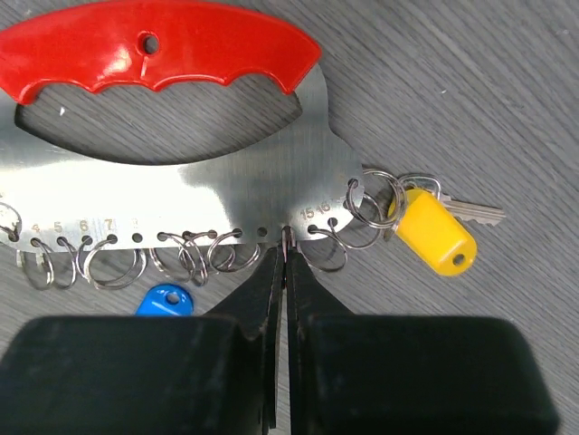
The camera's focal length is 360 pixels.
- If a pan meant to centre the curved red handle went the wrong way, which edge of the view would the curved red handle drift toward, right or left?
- left
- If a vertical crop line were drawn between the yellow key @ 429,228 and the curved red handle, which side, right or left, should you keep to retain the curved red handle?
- left
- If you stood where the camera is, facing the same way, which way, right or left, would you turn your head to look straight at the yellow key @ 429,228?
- right
